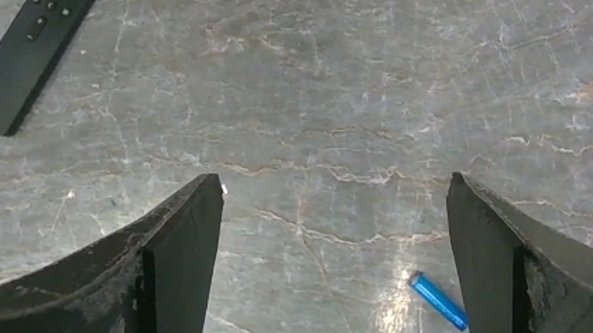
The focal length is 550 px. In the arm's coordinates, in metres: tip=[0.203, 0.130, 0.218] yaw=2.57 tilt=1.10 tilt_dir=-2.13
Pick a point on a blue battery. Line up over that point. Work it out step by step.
Blue battery: pixel (422, 285)
Where the gripper would land: (343, 220)
Offset right in the image ≈ 0.048 m
Offset up in the image ≈ -0.040 m
Image right, in the arm's axes = (cos(yaw), sin(yaw)) = (cos(2.57), sin(2.57)) = (-0.841, 0.541)
Image up, in the arm's axes = (-sin(yaw), cos(yaw)) = (-0.541, -0.841)
Move = offset right · image right + offset up · image up = 0.048 · (-0.841, 0.541) + (-0.040) · (-0.541, -0.841) = (-0.019, 0.060) m
Target = tip + move = (0.203, 0.130) + (-0.019, 0.060) = (0.184, 0.190) m
Distance to move = √((-0.019)² + 0.060²) = 0.063 m
Lined up before the move (within 0.02 m)? 0.063 ≥ 0.02, so no
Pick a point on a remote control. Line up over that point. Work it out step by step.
Remote control: pixel (21, 64)
Where the gripper would land: (343, 220)
Offset right in the image ≈ -0.211 m
Offset up in the image ≈ 0.104 m
Image right, in the arm's axes = (cos(yaw), sin(yaw)) = (cos(2.57), sin(2.57)) = (-0.841, 0.541)
Image up, in the arm's axes = (-sin(yaw), cos(yaw)) = (-0.541, -0.841)
Move = offset right · image right + offset up · image up = -0.211 · (-0.841, 0.541) + 0.104 · (-0.541, -0.841) = (0.121, -0.202) m
Target = tip + move = (0.203, 0.130) + (0.121, -0.202) = (0.324, -0.072) m
Distance to move = √(0.121² + (-0.202)²) = 0.235 m
Lined up before the move (within 0.02 m)? 0.235 ≥ 0.02, so no
